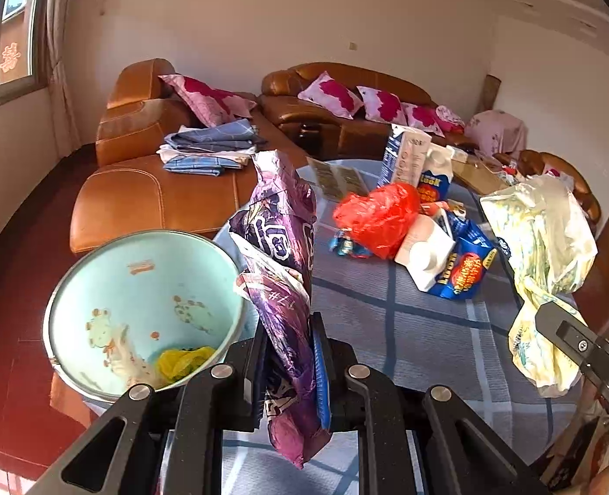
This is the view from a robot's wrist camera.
Is point 412,81 further back in the scene than point 317,136? Write 1 for yes and 0 for no.
1

How far does point 306,213 sit from point 367,311?
~147 millimetres.

Can you tell if point 306,213 is more than 200 millimetres away from the camera? Write 1 for yes and 0 for no.
0

distance camera point 244,343
~94 millimetres.

Find the distance between point 350,43 and the camera.
~2230 millimetres.

Guess how far point 401,244 is from the lens.
~289 millimetres.

How far back from the lens is point 367,311?
~244 millimetres.

From point 317,136, how far is point 401,244?
~1741 millimetres.

